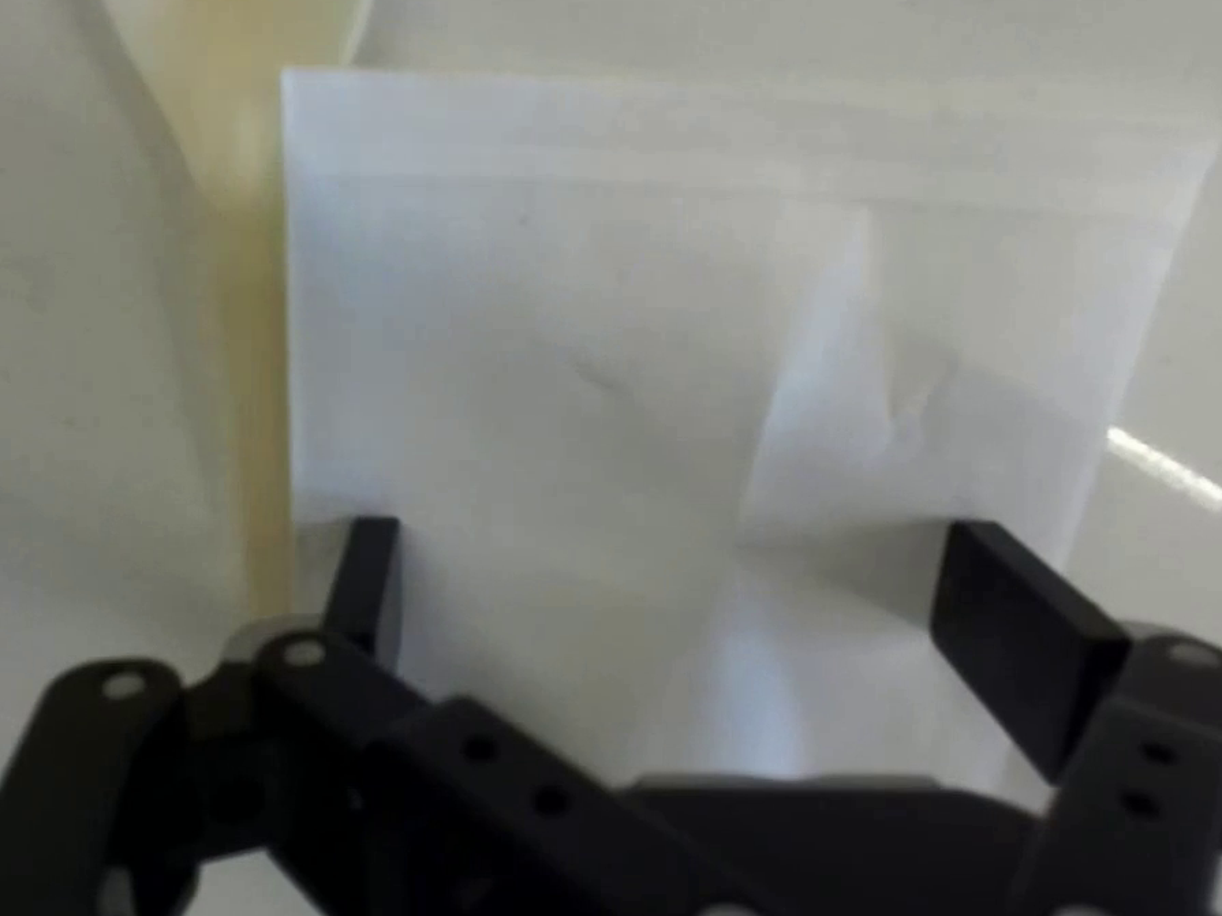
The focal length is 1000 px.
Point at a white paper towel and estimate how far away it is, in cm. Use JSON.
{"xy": [716, 328], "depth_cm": 14.4}
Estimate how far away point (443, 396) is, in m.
0.148
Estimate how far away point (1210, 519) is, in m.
0.154
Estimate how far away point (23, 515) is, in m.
0.161
